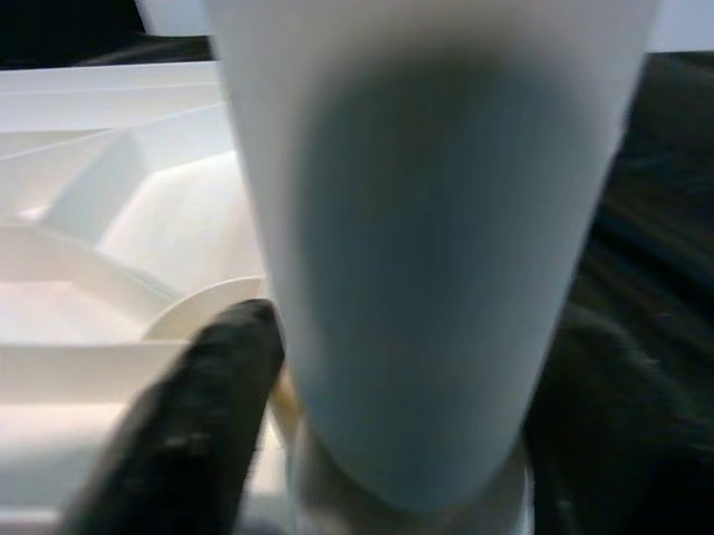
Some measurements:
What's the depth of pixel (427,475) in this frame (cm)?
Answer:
About 6.5 centimetres from the camera.
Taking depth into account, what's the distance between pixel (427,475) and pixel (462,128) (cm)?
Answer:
I get 4.8 centimetres.
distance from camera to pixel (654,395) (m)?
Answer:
It's 0.061 metres away.
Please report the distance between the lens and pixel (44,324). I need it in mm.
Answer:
187 millimetres or so.
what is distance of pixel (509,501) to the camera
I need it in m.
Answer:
I'd estimate 0.071 metres.
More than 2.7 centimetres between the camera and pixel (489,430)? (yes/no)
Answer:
yes
